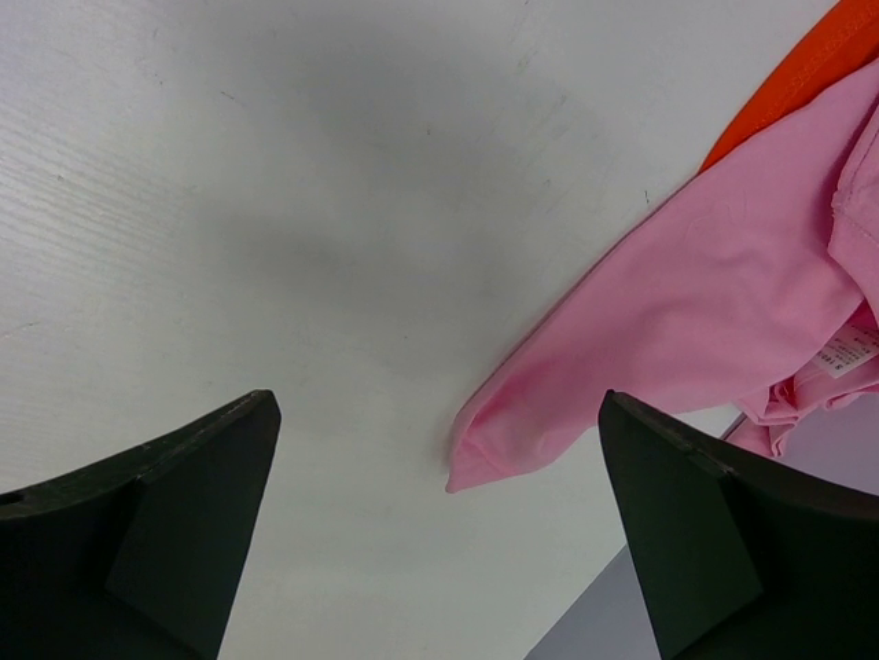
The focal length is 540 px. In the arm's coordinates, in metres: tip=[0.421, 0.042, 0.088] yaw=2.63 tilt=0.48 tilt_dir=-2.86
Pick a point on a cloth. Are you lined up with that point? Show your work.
Cloth: at (718, 299)
Where the gripper would land: (366, 282)
Error right in the picture ≈ 0.164 m
Error up in the picture ≈ -0.025 m
Picture right, in the arm's axes = (cos(yaw), sin(yaw)) = (cos(2.63), sin(2.63)) = (-0.872, 0.490)
Picture up, in the arm's axes = (-sin(yaw), cos(yaw)) = (-0.490, -0.872)
Move = error right * picture right + error up * picture up = 0.164 * (-0.872, 0.490) + (-0.025) * (-0.490, -0.872) = (-0.131, 0.102) m
Target = tip + move = (0.421, 0.042) + (-0.131, 0.102) = (0.290, 0.144) m
Length of the move = sqrt((-0.131)^2 + 0.102^2) = 0.166 m
Lined up (within 0.02 m)? 0.166 >= 0.02, so no
